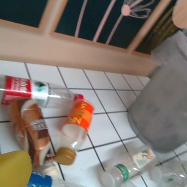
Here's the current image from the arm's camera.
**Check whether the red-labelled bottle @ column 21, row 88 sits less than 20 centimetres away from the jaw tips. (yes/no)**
no

